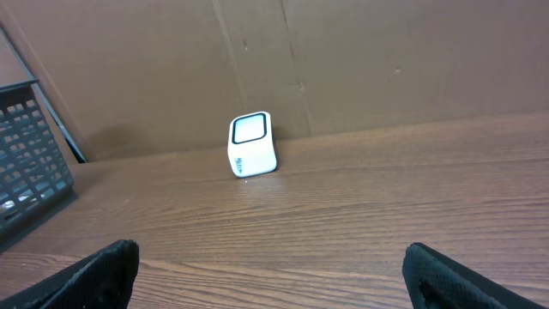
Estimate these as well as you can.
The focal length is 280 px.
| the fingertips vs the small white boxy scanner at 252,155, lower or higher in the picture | lower |
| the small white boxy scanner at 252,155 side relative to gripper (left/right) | left |
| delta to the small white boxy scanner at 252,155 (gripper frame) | 1.6 inches to the left, then 6.1 inches down, then 16.1 inches forward |
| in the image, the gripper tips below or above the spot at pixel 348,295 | above |
